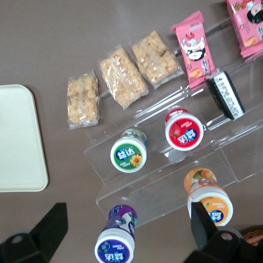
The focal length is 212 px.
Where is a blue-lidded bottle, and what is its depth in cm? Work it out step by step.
Position in the image: (116, 238)
Opposite edges: (100, 232), (134, 235)
Span in the image = sqrt((134 - 100)^2 + (235 - 232)^2) = 34 px
True span ≈ 4.9 cm
Depth = focal length * true span / span in the image = 212 * 4.9 / 34 = 30.6 cm
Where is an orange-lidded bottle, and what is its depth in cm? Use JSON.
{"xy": [210, 197], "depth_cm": 26.2}
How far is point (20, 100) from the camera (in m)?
0.492
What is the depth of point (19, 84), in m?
0.485
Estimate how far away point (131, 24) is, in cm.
43.7
